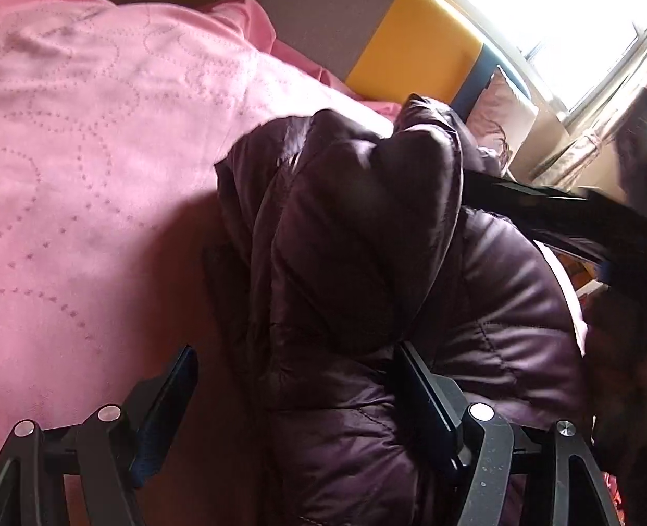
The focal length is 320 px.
Would you say the patterned pillow at 497,113 or the pink bedspread at 33,181 is farther from the camera?
the patterned pillow
How far is the surface at 164,333 from me, looking through this camera?
~0.132 meters
Relative to the camera, is the headboard at 397,24 farther off than the surface at 91,277?
yep
